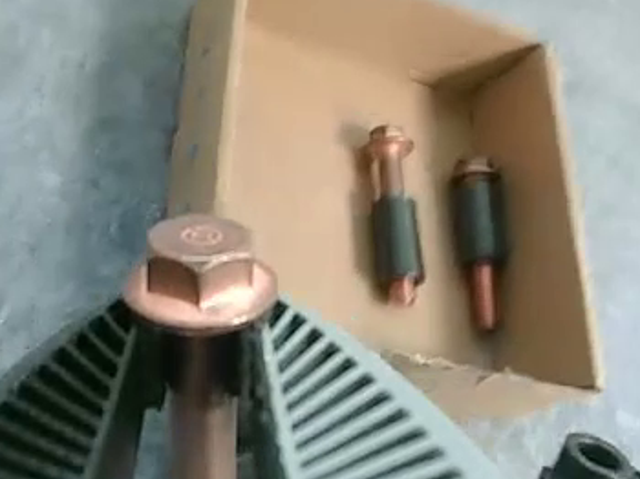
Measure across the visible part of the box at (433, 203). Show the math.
Actual size ≈ 16.7 cm
Endpoints: (180, 100), (583, 264)
Apparent size = sqrt((583 - 180)^2 + (264 - 100)^2) = 435 px
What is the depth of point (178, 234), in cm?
11.8
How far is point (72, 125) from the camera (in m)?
0.304
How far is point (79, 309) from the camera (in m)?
0.275
